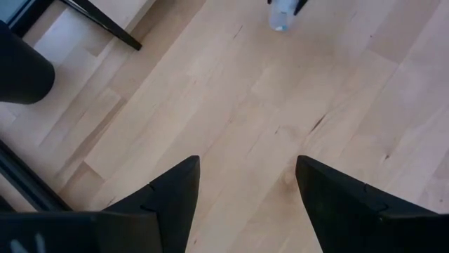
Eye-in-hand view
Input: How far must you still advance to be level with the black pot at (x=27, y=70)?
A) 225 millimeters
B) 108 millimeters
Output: A
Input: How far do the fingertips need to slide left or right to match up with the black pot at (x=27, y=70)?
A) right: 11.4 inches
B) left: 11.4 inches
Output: B
